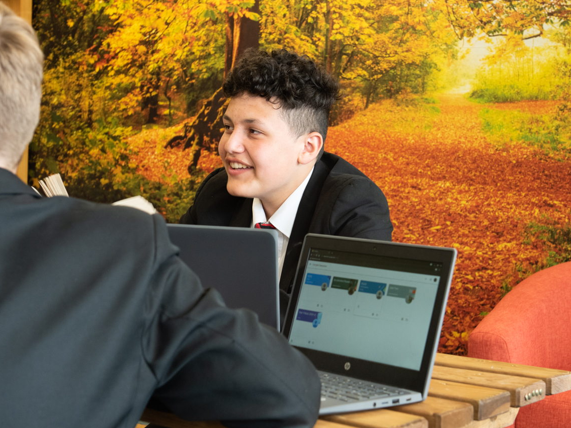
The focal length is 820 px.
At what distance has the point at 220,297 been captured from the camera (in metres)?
1.03

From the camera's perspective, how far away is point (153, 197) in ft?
14.0

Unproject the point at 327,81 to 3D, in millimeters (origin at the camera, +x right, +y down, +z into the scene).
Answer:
(110, -345, 2116)

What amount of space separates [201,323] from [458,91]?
2.72m

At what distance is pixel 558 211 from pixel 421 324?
2.19 metres

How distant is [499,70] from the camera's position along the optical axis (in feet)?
11.1

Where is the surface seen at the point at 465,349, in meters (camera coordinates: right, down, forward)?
(0.76, 0.57, 3.46)

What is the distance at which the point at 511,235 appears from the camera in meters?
3.39

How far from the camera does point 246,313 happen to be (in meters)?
1.05

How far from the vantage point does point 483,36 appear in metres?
3.41

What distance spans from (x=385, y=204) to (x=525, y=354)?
101 centimetres

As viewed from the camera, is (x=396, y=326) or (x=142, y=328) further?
(x=396, y=326)

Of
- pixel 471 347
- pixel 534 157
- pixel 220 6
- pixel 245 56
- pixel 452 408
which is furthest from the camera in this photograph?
pixel 220 6

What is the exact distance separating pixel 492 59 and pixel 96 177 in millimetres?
2213

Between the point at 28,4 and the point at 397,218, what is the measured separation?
2420 millimetres

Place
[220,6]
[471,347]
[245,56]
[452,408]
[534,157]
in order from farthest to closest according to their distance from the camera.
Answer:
[220,6], [534,157], [471,347], [245,56], [452,408]

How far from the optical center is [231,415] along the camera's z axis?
3.48ft

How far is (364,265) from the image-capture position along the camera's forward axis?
1.40 m

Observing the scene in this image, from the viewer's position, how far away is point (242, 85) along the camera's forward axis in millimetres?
2056

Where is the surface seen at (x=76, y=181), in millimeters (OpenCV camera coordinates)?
(-1148, -177, 4528)

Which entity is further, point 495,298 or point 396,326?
point 495,298

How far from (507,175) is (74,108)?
239 cm

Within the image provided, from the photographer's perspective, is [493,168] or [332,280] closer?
[332,280]
